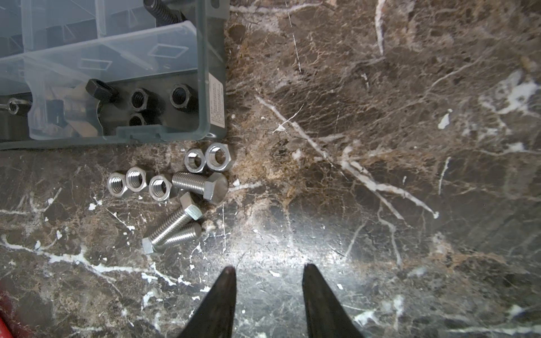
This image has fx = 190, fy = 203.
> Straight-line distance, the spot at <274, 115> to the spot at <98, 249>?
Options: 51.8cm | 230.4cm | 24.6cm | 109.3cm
24.6cm
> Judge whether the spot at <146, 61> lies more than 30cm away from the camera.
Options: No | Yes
No
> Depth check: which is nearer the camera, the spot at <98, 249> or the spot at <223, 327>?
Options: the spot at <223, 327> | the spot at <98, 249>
the spot at <223, 327>
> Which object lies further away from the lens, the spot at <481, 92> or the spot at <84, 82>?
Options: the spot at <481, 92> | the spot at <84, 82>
the spot at <84, 82>
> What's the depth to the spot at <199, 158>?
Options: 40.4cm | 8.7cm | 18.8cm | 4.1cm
18.8cm
